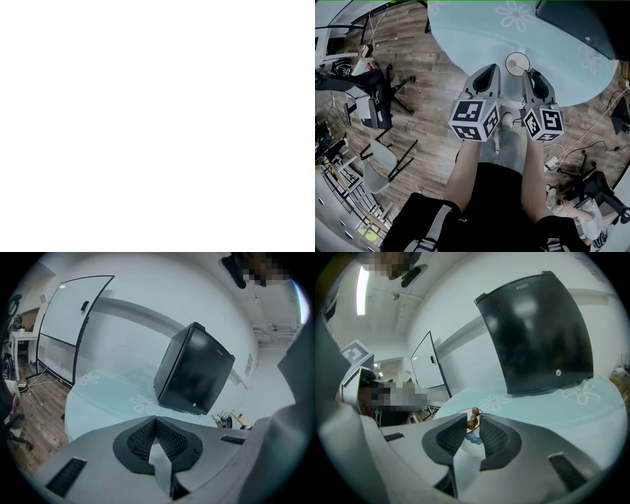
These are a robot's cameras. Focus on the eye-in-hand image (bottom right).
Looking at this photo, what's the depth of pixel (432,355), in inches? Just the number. 39.4
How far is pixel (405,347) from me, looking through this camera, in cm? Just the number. 213.7
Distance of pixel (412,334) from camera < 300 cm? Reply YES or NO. YES
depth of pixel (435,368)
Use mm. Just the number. 1074
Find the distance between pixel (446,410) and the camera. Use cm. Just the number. 40.9
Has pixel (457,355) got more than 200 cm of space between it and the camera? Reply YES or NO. NO
